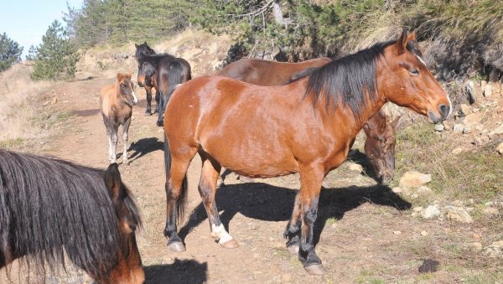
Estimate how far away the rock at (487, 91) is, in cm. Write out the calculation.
Edge pixels: (487, 83), (487, 97)
Actual size ≈ 22.1 cm
Size in pixels = 97 − 83 = 14 px
Focal length ≈ 450 px
Distance = focal length × actual size / size in pixels = 450 × 22.1 / 14 = 710.4 cm
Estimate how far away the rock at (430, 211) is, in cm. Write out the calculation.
Edge pixels: (421, 213), (440, 213)
Actual size ≈ 22.8 cm
Size in pixels = 440 − 421 = 19 px
Distance = focal length × actual size / size in pixels = 450 × 22.8 / 19 = 540.0 cm
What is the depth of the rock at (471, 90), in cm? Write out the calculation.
Edge pixels: (468, 80), (473, 103)
Actual size ≈ 38.6 cm
Size in pixels = √((473 − 468)² + (103 − 80)²) = 24 px
Distance = focal length × actual size / size in pixels = 450 × 38.6 / 24 = 723.8 cm
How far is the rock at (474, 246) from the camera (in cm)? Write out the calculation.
Edge pixels: (465, 245), (482, 245)
Actual size ≈ 16.2 cm
Size in pixels = 482 − 465 = 17 px
Distance = focal length × actual size / size in pixels = 450 × 16.2 / 17 = 428.8 cm
